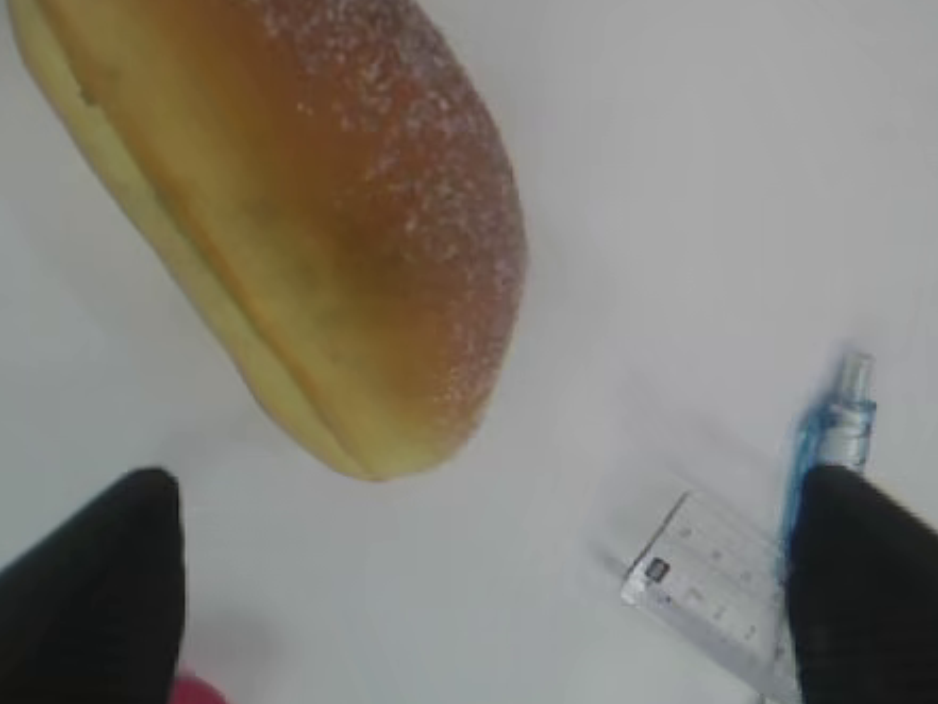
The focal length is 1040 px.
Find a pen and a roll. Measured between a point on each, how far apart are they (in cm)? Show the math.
Pen: pixel (839, 428), depth ≈ 25.0 cm
Roll: pixel (277, 115), depth ≈ 15.3 cm
Offset across the image ≈ 13.1 cm
Depth offset = 25.0 − 15.3 = 9.7 cm
Total distance = √(offset across the image² + depth offset²) = √(13.1² + 9.7²) = 16.3 cm
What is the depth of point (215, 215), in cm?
15.6
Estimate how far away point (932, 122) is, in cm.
25.0
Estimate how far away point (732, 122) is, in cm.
23.7
